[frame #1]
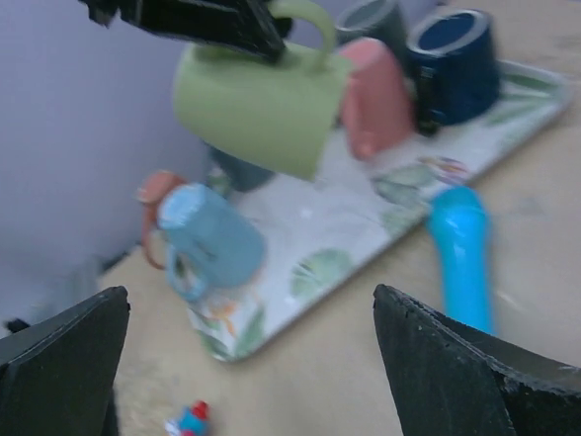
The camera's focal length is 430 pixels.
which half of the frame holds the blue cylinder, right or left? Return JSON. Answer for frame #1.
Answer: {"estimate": "right"}
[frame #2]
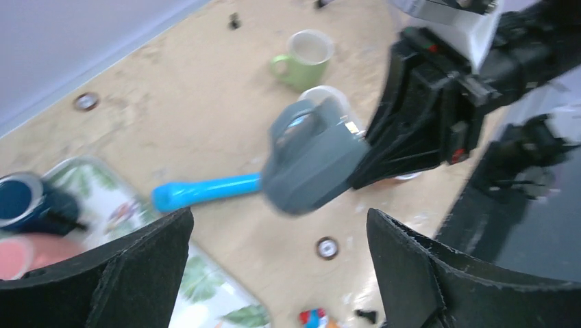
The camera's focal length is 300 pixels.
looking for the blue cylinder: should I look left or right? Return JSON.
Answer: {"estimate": "left"}
